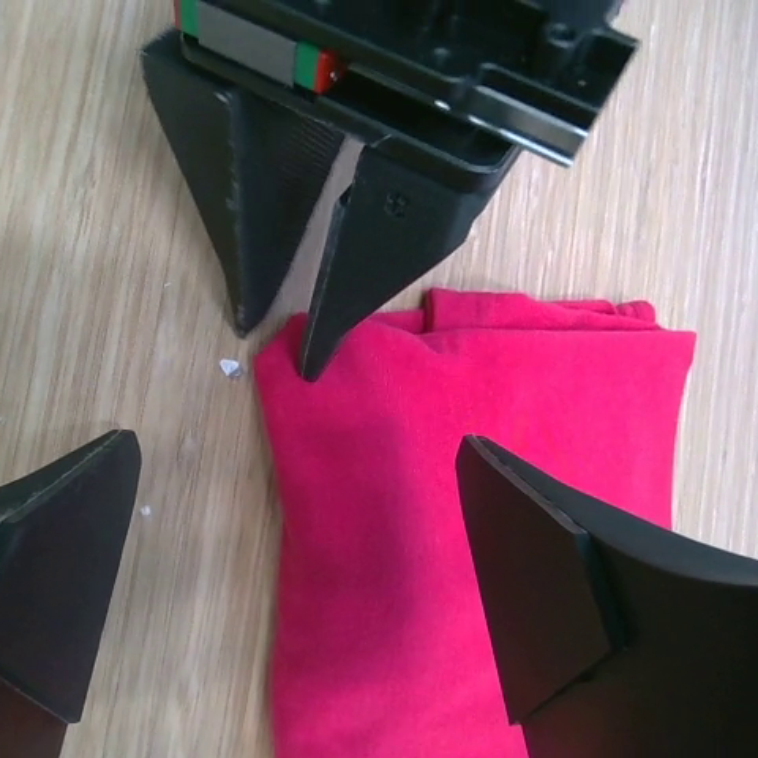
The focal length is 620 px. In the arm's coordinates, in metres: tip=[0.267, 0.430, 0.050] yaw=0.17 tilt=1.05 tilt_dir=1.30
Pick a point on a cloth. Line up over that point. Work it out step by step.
Cloth: pixel (384, 671)
Going straight down, the gripper lands at: (225, 444)
Gap right in the picture ≈ 0.040 m
Gap up in the picture ≈ -0.067 m
Picture right, in the arm's axes = (cos(yaw), sin(yaw)) = (cos(0.17), sin(0.17)) = (0.986, 0.169)
Picture up, in the arm's axes = (-sin(yaw), cos(yaw)) = (-0.169, 0.986)
Move = gap right × picture right + gap up × picture up = 0.040 × (0.986, 0.169) + (-0.067) × (-0.169, 0.986) = (0.051, -0.059) m
Goal = tip + move = (0.267, 0.430) + (0.051, -0.059) = (0.318, 0.371) m
Distance to move = √(0.051² + (-0.059)²) = 0.078 m
Lined up before the move (within 0.02 m)? 0.078 ≥ 0.02, so no
